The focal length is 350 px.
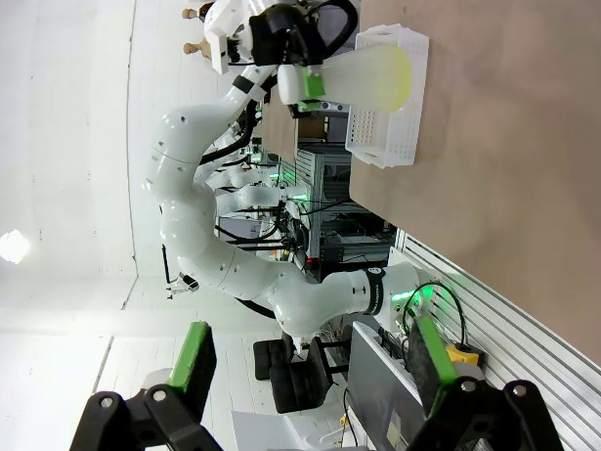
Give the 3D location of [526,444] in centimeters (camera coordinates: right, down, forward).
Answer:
(6.2, 5.9, 6.9)

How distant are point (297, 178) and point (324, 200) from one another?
26.0cm

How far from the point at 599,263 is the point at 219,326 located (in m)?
4.025

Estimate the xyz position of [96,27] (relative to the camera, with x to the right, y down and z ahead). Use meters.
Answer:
(-2.700, -2.640, 3.639)

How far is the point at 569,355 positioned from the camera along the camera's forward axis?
0.441 metres

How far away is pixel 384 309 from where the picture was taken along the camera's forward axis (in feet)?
2.913

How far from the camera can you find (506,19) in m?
0.403

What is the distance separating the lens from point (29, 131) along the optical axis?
3751 mm

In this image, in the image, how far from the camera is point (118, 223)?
179.32 inches

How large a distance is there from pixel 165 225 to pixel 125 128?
431.9 centimetres

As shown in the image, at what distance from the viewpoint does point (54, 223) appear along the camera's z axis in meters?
4.236

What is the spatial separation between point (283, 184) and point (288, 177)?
2.42 inches

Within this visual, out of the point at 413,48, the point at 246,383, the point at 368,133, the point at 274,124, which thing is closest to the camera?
the point at 413,48

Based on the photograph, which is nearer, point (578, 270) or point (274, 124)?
point (578, 270)

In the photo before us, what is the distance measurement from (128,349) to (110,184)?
2.288 metres

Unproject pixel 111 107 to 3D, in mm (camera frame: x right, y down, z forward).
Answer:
(-2485, -1574, 4055)

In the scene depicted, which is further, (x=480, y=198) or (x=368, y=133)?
(x=368, y=133)

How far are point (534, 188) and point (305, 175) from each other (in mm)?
1670

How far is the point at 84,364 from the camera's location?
2.955 metres

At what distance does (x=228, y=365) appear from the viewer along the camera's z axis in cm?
330.6

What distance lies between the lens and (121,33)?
378.0cm

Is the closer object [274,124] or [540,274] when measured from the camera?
[540,274]

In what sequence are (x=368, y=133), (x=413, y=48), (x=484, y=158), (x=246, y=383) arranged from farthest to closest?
(x=246, y=383), (x=368, y=133), (x=413, y=48), (x=484, y=158)
